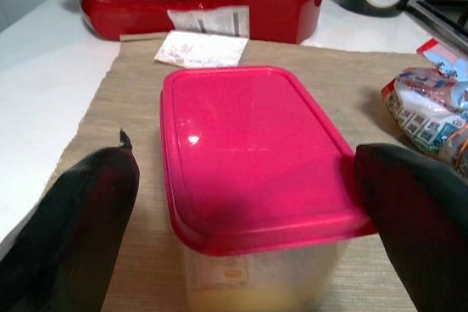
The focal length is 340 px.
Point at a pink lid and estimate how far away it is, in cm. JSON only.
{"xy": [259, 178], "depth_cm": 10.6}
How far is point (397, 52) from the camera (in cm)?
34.5
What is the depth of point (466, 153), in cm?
18.0
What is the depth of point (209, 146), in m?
0.118
